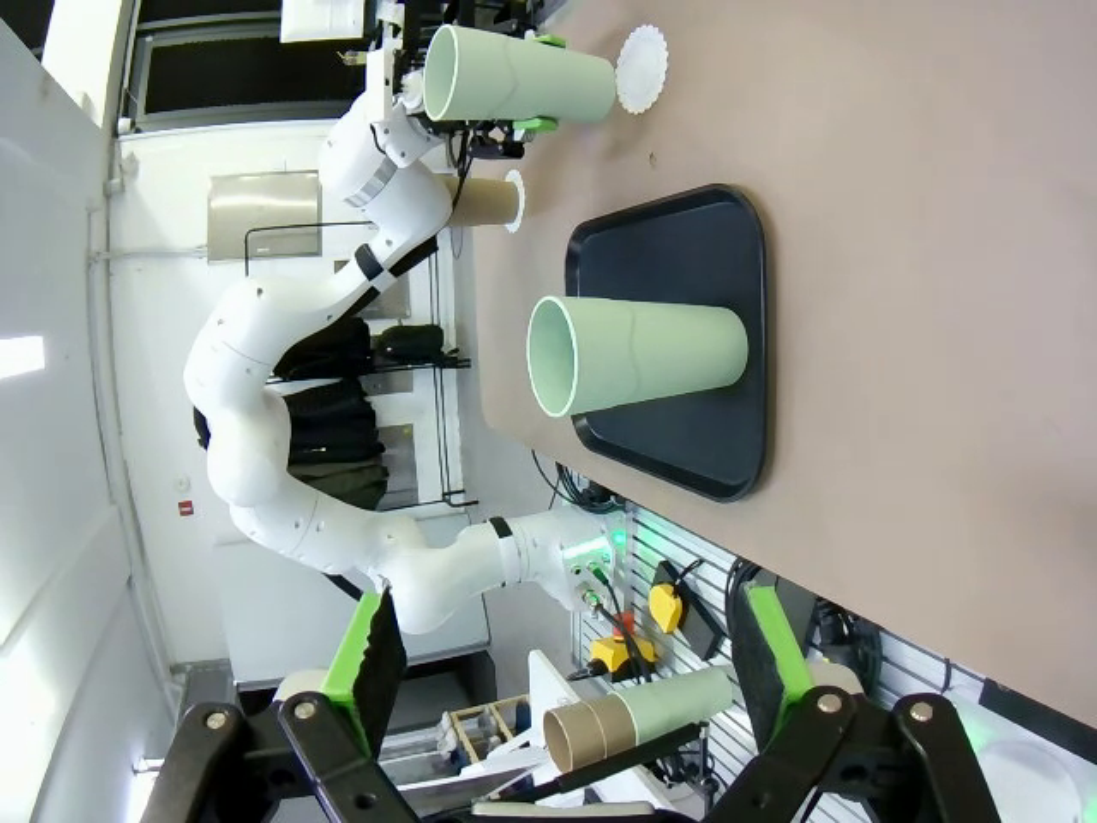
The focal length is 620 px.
[request] is the cup less than 200 mm across
True or false?
[reply] True.
[request] Work out the camera-relative left/right, up/down and forward/back move that takes the white coaster at (641, 64) to the spot where the cup at (600, 352) is. No need to be exact.
[reply] 57 mm left, then 313 mm down, then 136 mm back.
